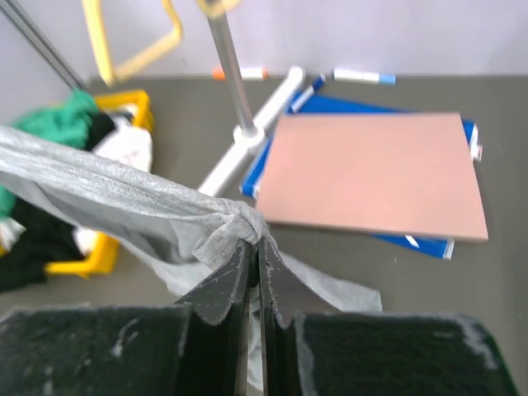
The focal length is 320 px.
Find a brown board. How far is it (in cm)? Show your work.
Location: (388, 173)
Opposite edges: (267, 160), (476, 178)
Size in the image = √((476 - 267)² + (178 - 160)²) = 210 px
Actual size ≈ 30.7 cm
Distance from the camera = focal length × actual size / size in the image = 320 × 30.7 / 210 = 46.8 cm
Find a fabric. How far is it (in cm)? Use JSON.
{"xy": [63, 124], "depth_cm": 56.1}
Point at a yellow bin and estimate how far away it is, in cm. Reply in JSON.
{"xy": [100, 261], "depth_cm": 49.2}
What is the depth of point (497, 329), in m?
0.380
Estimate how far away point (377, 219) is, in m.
0.443
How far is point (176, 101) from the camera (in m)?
0.712
